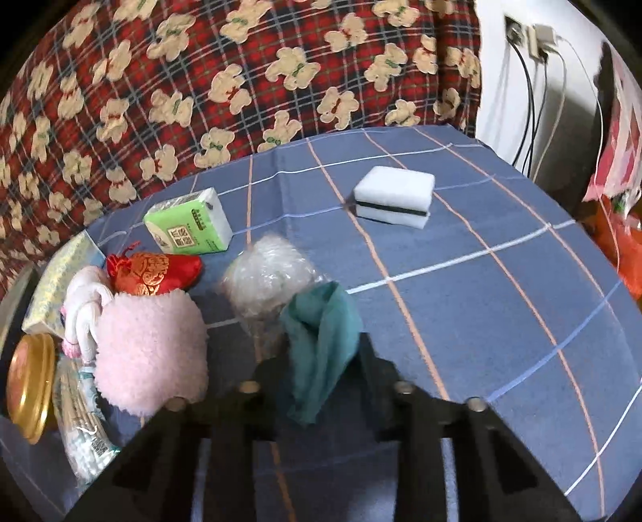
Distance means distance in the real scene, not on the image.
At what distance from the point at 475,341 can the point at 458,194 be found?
15.7cm

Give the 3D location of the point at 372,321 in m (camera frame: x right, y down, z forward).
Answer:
(0.028, 0.025, 0.138)

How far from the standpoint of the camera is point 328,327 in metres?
0.107

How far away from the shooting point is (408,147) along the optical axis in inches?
11.40

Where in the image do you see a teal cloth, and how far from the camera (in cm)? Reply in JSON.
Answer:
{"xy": [321, 341], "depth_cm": 10.6}

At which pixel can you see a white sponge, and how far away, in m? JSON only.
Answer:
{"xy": [395, 197], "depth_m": 0.173}

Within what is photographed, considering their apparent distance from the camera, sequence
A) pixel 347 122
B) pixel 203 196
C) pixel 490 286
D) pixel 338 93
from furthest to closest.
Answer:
pixel 347 122, pixel 338 93, pixel 203 196, pixel 490 286

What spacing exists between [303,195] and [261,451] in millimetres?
216

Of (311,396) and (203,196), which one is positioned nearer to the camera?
(311,396)

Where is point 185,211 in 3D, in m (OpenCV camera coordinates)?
(-0.102, -0.048, 0.158)

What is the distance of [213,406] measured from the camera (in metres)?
0.071

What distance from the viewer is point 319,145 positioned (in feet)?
1.041

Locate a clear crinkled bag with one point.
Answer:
[269,277]

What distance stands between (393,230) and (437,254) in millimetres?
40

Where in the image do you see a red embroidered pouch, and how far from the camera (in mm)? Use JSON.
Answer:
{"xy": [157, 271], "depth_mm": 145}

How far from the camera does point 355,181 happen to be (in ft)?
0.791

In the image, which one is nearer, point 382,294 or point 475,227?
point 382,294

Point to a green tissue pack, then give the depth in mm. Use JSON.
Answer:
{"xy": [189, 227], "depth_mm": 166}

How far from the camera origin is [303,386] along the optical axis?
10.1cm

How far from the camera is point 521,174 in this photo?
0.228 meters

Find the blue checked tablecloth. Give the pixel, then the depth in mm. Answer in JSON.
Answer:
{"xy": [502, 321], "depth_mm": 122}

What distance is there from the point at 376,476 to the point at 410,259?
0.442ft

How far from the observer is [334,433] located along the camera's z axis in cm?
10.0
